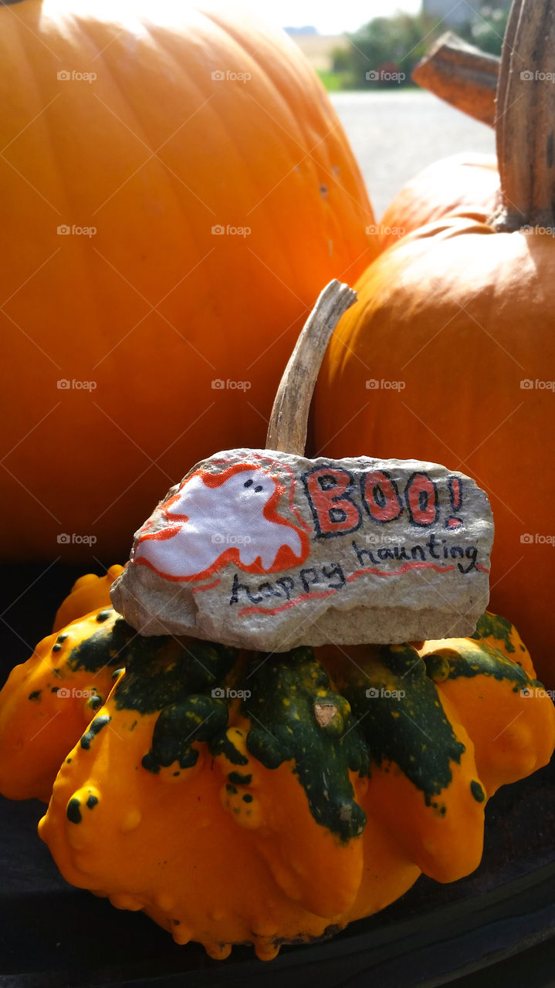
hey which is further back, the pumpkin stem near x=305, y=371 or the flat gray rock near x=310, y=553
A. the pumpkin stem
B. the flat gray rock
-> A.
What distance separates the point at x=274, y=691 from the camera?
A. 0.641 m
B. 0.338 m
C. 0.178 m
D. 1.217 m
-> B.
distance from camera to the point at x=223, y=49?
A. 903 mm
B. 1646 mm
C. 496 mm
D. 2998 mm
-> C.
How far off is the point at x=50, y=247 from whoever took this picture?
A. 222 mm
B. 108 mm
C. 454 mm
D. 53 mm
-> C.
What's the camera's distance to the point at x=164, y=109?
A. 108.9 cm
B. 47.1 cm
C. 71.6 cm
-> B.
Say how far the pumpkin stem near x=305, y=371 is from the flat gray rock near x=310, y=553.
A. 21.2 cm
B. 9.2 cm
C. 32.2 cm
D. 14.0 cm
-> B.
